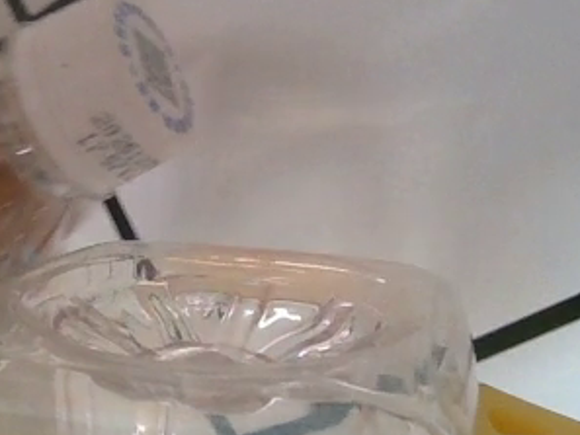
Find the distance between pixel (x=73, y=39) and the camera. (Unit: inches)
Approx. 4.4 inches
I'm wondering how far pixel (x=73, y=39) is from pixel (x=508, y=389). (Unit: inches)
Approx. 3.8 inches
Depth estimate for pixel (x=508, y=389), please. (Unit: inches)
Approx. 5.7 inches
distance from camera to pixel (x=508, y=205)? (Unit: inches)
Approx. 5.6 inches
Along the viewing direction, how far away is pixel (x=286, y=190)? (Unit: inches)
Approx. 6.0 inches
If I'm looking through this camera, how far away is pixel (x=579, y=65)? (Unit: inches)
Approx. 5.5 inches
Pixel (x=577, y=406): more than 10 inches from the lens or not?
Nope
